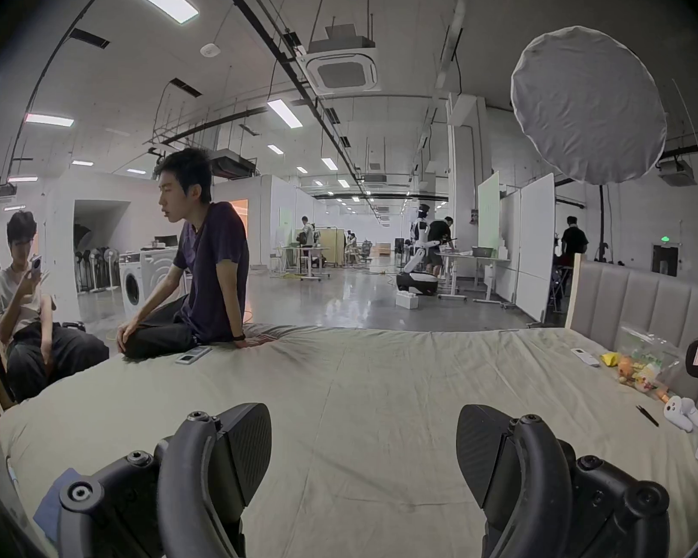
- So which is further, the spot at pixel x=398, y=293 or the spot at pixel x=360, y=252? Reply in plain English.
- That would be the spot at pixel x=360, y=252.
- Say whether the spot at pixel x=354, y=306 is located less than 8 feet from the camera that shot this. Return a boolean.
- false
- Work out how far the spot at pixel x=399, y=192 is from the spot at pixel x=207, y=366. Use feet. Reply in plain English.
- About 23.6 feet.
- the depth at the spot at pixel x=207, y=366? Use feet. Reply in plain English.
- About 2.1 feet.
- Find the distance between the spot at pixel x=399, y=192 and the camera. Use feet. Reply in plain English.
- 22.8 feet, roughly.
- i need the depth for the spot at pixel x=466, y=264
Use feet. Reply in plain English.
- Roughly 15.9 feet.
